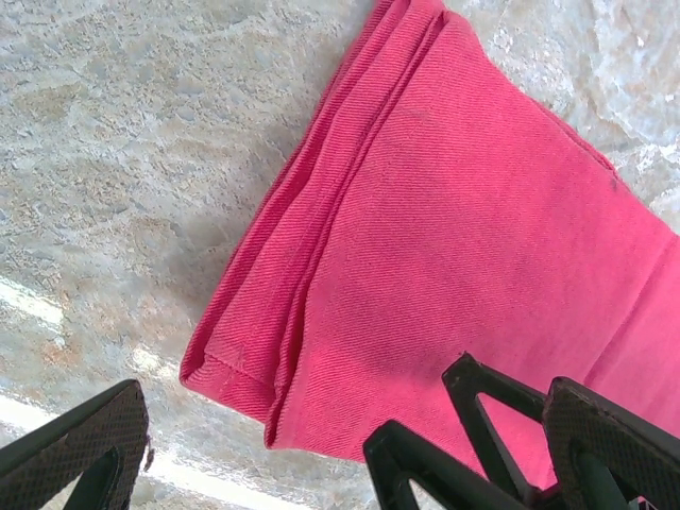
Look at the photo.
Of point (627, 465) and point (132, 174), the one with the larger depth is point (132, 174).
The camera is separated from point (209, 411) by 19.6 centimeters.
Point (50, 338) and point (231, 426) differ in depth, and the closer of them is point (50, 338).
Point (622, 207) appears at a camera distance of 28.1 centimeters.
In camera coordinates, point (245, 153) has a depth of 18.9 centimeters.
